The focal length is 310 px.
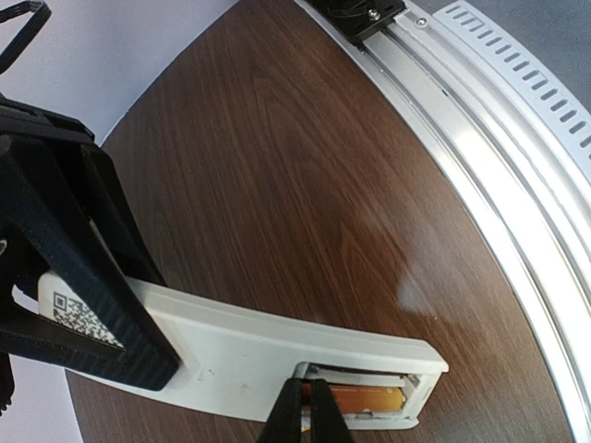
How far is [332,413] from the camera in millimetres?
70

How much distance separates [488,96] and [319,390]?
231 mm

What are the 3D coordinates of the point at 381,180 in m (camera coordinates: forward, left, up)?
(0.226, -0.059, 0.038)

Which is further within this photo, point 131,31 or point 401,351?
point 131,31

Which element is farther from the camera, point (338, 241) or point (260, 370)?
point (338, 241)

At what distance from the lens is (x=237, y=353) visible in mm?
86

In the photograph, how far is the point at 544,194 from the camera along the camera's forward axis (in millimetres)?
165

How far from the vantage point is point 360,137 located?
0.241 m

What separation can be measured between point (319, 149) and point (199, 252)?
0.512ft

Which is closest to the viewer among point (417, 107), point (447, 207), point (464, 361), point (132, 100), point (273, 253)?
point (464, 361)

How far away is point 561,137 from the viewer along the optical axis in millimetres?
162

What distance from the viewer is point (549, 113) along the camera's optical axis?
6.60 inches

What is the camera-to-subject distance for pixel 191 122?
355 millimetres

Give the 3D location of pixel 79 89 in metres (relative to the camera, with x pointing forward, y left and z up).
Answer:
(0.419, 0.402, 0.255)

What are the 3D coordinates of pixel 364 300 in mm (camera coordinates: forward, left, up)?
(215, -43, -49)

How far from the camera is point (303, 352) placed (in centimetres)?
9.0

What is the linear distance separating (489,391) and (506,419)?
2.5cm

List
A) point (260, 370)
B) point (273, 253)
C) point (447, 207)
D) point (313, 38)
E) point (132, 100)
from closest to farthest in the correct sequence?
point (260, 370)
point (447, 207)
point (273, 253)
point (313, 38)
point (132, 100)

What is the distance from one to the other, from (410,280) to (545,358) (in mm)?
111

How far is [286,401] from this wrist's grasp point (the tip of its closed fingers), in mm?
19

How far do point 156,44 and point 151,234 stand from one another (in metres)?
0.337

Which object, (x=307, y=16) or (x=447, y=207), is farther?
(x=307, y=16)

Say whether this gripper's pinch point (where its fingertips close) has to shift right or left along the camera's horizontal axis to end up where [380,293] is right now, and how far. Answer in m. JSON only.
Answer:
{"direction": "right", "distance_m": 0.053}

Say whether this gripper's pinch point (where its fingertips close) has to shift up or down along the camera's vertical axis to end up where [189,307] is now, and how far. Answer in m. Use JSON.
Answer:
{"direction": "up", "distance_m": 0.030}

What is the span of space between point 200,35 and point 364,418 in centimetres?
52.0

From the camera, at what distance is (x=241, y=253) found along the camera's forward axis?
275mm

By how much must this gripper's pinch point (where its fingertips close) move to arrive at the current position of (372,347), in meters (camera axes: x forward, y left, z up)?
(0.008, -0.023, 0.013)
